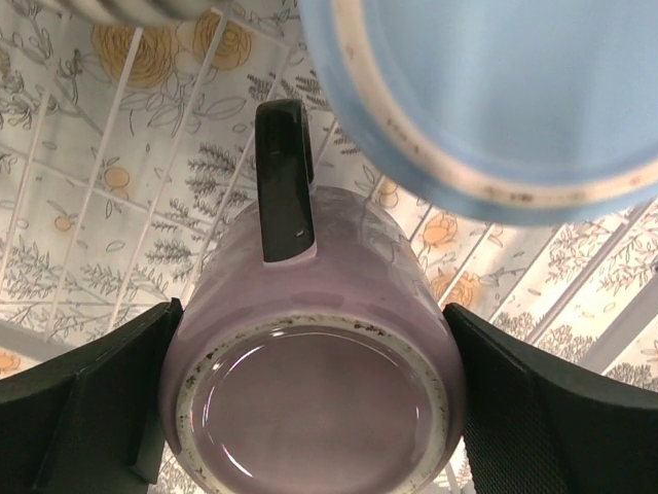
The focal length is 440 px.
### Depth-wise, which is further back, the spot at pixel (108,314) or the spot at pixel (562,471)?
The spot at pixel (108,314).

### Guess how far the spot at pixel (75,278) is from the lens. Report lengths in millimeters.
247mm.

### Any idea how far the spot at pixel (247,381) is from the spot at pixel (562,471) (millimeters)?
66mm.

